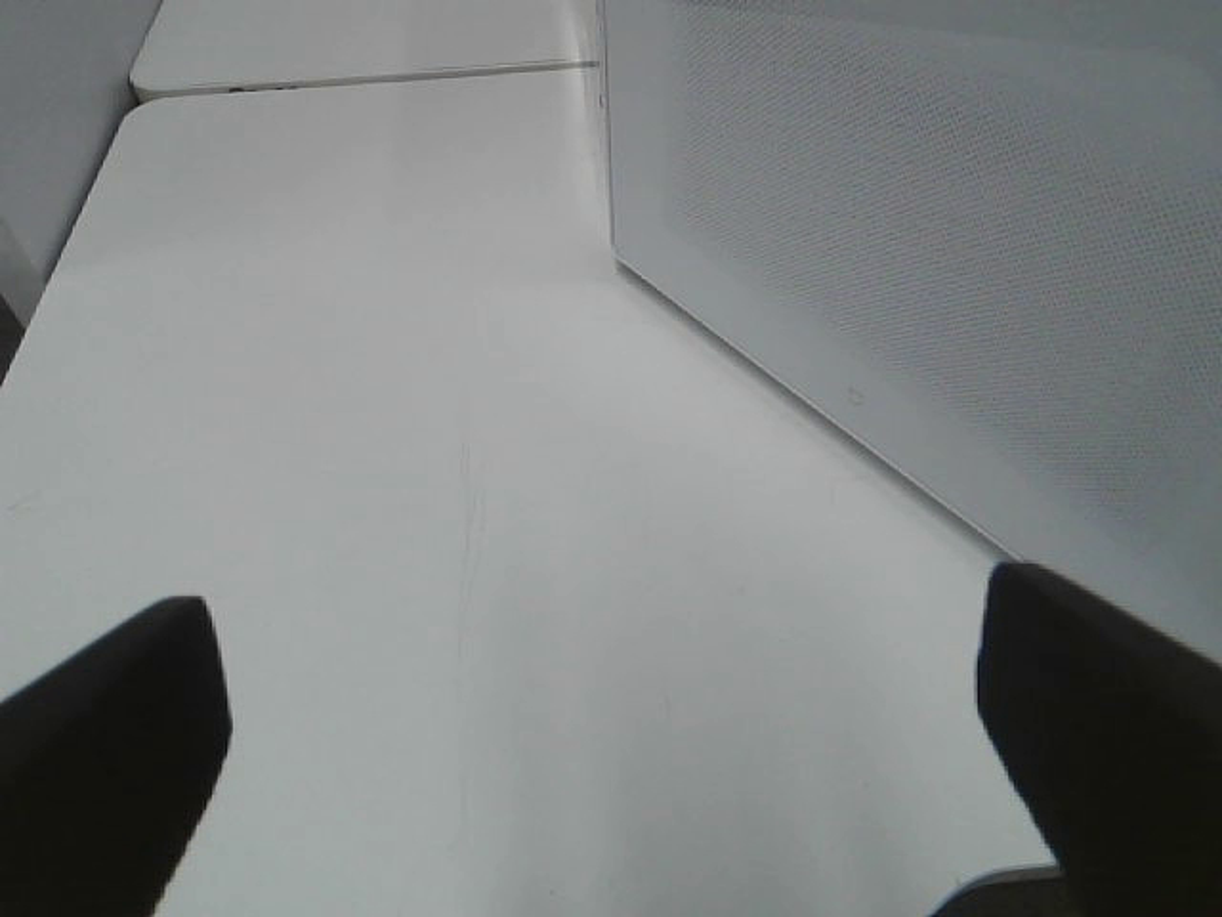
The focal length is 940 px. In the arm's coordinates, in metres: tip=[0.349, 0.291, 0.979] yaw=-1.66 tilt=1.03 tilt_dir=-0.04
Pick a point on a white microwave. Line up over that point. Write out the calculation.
White microwave: at (944, 209)
Going straight down, the gripper lands: below the picture
Error right in the picture ≈ 0.114 m
Error up in the picture ≈ 0.219 m
Picture right, in the arm's axes = (cos(yaw), sin(yaw)) = (cos(-1.66), sin(-1.66)) = (-0.089, -0.996)
Picture up, in the arm's axes = (-sin(yaw), cos(yaw)) = (0.996, -0.089)
Move = error right × picture right + error up × picture up = 0.114 × (-0.089, -0.996) + 0.219 × (0.996, -0.089) = (0.208, -0.133) m
Target = tip + move = (0.349, 0.291) + (0.208, -0.133) = (0.557, 0.158) m
Distance to move = √(0.208² + (-0.133)²) = 0.247 m
Already lined up (within 0.02 m)? 0.247 ≥ 0.02, so no
